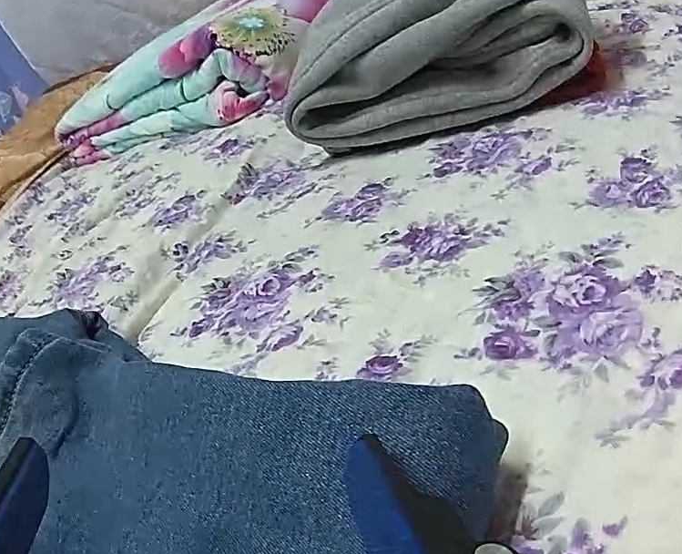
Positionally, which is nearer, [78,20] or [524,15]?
[524,15]

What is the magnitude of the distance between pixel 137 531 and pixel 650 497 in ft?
0.467

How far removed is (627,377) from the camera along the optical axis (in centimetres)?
16.6

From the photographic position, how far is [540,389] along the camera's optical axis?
0.177 m

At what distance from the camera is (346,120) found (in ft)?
1.327

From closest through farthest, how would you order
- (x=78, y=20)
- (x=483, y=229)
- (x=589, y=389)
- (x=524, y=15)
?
(x=589, y=389), (x=483, y=229), (x=524, y=15), (x=78, y=20)

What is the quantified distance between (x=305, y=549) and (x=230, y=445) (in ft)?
0.136

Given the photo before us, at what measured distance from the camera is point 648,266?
203 millimetres

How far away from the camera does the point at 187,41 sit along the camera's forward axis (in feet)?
1.979

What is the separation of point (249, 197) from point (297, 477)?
313 millimetres

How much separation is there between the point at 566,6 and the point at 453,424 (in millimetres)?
316

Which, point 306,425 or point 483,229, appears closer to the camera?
point 306,425

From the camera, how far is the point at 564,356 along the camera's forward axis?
0.607 feet

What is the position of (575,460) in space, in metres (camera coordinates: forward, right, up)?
(0.149, 0.072, -0.051)

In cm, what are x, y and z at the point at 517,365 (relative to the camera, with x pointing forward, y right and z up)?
(19.0, 6.3, -3.0)

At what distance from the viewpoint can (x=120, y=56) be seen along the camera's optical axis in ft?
3.626

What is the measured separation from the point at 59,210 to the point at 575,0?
0.568 metres

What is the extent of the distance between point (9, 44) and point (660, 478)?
164.3cm

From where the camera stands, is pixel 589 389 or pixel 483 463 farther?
pixel 589 389

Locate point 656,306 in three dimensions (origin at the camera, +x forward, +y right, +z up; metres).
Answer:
(0.185, 0.119, -0.009)

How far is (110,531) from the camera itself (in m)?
0.135

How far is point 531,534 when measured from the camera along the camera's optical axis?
0.135 metres

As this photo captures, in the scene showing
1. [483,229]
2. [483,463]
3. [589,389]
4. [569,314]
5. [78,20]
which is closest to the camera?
[483,463]
